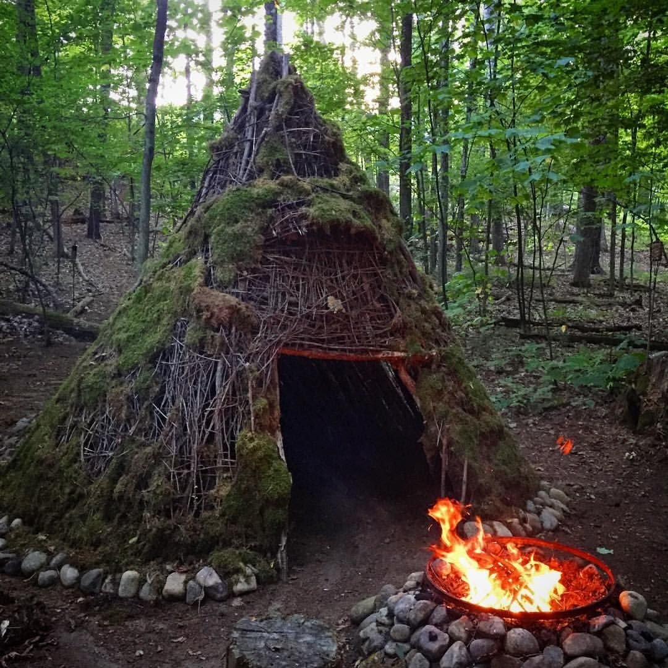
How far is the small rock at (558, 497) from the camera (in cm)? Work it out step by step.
Edge pixels: (549, 491), (569, 501)
Physical size ≈ 22.2 cm
Size in pixels = √((569 - 549)² + (501 - 491)²) = 22 px
Focal length ≈ 590 px
Distance = focal length · physical size / size in pixels = 590 · 22.2 / 22 = 595.4 cm
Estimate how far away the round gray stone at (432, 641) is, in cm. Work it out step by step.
Edge pixels: (416, 631), (445, 651)
Physical size ≈ 19.7 cm
Size in pixels = √((445 - 416)² + (651 - 631)²) = 35 px
Distance = focal length · physical size / size in pixels = 590 · 19.7 / 35 = 332.1 cm
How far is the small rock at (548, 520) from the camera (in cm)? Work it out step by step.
Edge pixels: (548, 507), (548, 531)
Physical size ≈ 20.9 cm
Size in pixels = 531 - 507 = 24 px
Distance = focal length · physical size / size in pixels = 590 · 20.9 / 24 = 513.8 cm
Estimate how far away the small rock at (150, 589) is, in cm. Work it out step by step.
Edge pixels: (150, 574), (150, 602)
Physical size ≈ 19.1 cm
Size in pixels = 602 - 574 = 28 px
Distance = focal length · physical size / size in pixels = 590 · 19.1 / 28 = 402.5 cm
